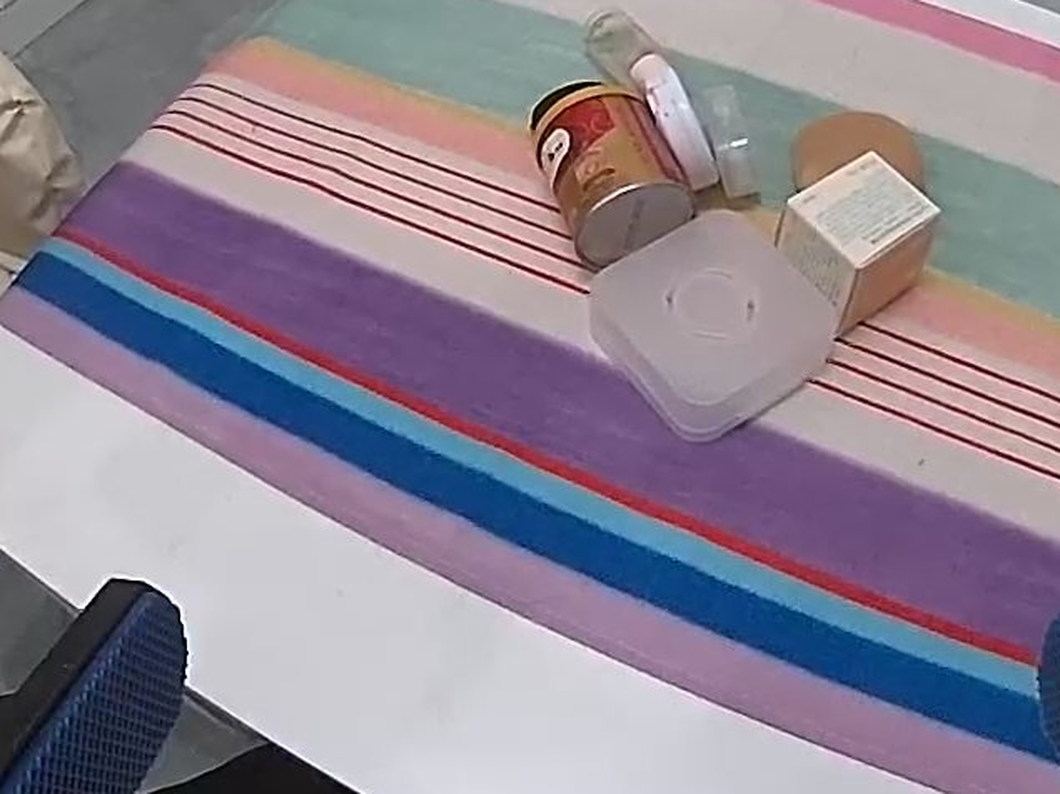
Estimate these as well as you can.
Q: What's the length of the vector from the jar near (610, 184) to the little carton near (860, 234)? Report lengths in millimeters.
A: Looks like 102 mm.
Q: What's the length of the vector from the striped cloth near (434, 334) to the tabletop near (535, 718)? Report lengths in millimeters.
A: Looks like 169 mm.
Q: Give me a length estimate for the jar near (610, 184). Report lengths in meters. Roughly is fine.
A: It's 0.08 m long.
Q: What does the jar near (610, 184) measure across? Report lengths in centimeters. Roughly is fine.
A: It's about 5 cm across.
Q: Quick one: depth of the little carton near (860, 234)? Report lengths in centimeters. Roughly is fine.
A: Roughly 40 cm.
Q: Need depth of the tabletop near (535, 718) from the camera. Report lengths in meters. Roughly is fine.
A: Around 0.34 m.
